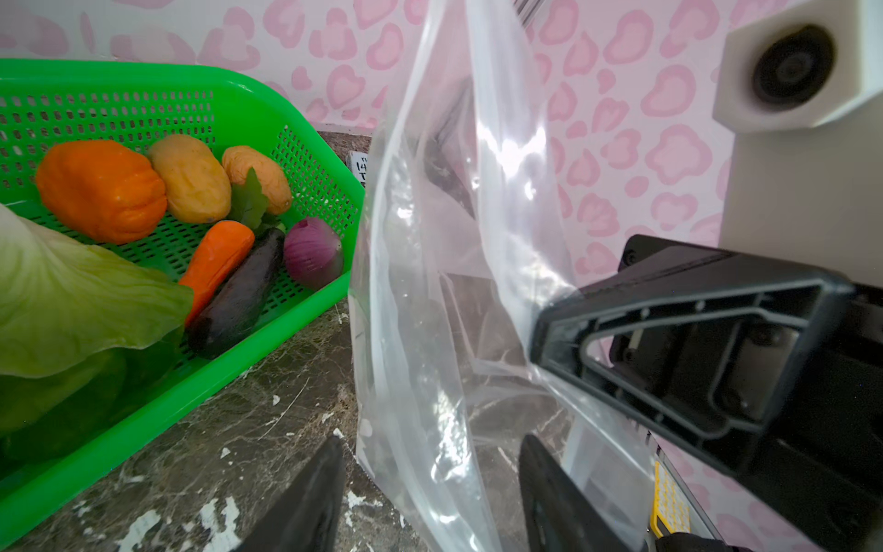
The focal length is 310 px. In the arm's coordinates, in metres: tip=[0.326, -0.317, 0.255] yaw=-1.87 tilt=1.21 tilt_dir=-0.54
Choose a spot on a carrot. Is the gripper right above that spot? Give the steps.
Carrot: pixel (225, 246)
Where the gripper would land: (266, 512)
Offset right in the picture ≈ -0.105 m
Offset up in the picture ≈ 0.191 m
Picture right, in the arm's axes = (cos(yaw), sin(yaw)) = (cos(-1.87), sin(-1.87)) = (-0.295, -0.956)
Picture up, in the arm's axes = (-sin(yaw), cos(yaw)) = (0.956, -0.295)
Move = offset right × picture right + offset up × picture up = -0.105 × (-0.295, -0.956) + 0.191 × (0.956, -0.295) = (0.214, 0.044) m
New position = tip + move = (0.326, -0.317) + (0.214, 0.044) = (0.540, -0.273) m
Distance to move = √(0.214² + 0.044²) = 0.218 m
Lined up (within 0.02 m)? 0.218 ≥ 0.02, so no
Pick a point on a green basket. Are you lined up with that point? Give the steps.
Green basket: pixel (130, 104)
Where the gripper would land: (266, 512)
Offset right in the picture ≈ -0.214 m
Offset up in the picture ≈ 0.271 m
Picture right, in the arm's axes = (cos(yaw), sin(yaw)) = (cos(-1.87), sin(-1.87)) = (-0.295, -0.956)
Picture up, in the arm's axes = (-sin(yaw), cos(yaw)) = (0.956, -0.295)
Move = offset right × picture right + offset up × picture up = -0.214 × (-0.295, -0.956) + 0.271 × (0.956, -0.295) = (0.322, 0.125) m
New position = tip + move = (0.326, -0.317) + (0.322, 0.125) = (0.648, -0.192) m
Distance to move = √(0.322² + 0.125²) = 0.345 m
Lined up (within 0.02 m)? 0.345 ≥ 0.02, so no
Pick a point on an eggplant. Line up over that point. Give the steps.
Eggplant: pixel (225, 320)
Where the gripper would land: (266, 512)
Offset right in the picture ≈ -0.079 m
Offset up in the picture ≈ 0.121 m
Picture right, in the arm's axes = (cos(yaw), sin(yaw)) = (cos(-1.87), sin(-1.87)) = (-0.295, -0.956)
Picture up, in the arm's axes = (-sin(yaw), cos(yaw)) = (0.956, -0.295)
Move = offset right × picture right + offset up × picture up = -0.079 × (-0.295, -0.956) + 0.121 × (0.956, -0.295) = (0.139, 0.040) m
New position = tip + move = (0.326, -0.317) + (0.139, 0.040) = (0.465, -0.277) m
Distance to move = √(0.139² + 0.040²) = 0.145 m
Already lined up (within 0.02 m)? 0.145 ≥ 0.02, so no
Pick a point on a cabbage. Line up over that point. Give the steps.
Cabbage: pixel (81, 301)
Where the gripper would land: (266, 512)
Offset right in the picture ≈ -0.146 m
Offset up in the picture ≈ 0.085 m
Picture right, in the arm's axes = (cos(yaw), sin(yaw)) = (cos(-1.87), sin(-1.87)) = (-0.295, -0.956)
Picture up, in the arm's axes = (-sin(yaw), cos(yaw)) = (0.956, -0.295)
Move = offset right × picture right + offset up × picture up = -0.146 × (-0.295, -0.956) + 0.085 × (0.956, -0.295) = (0.124, 0.115) m
New position = tip + move = (0.326, -0.317) + (0.124, 0.115) = (0.450, -0.202) m
Distance to move = √(0.124² + 0.115²) = 0.169 m
Already lined up (within 0.02 m)? 0.169 ≥ 0.02, so no
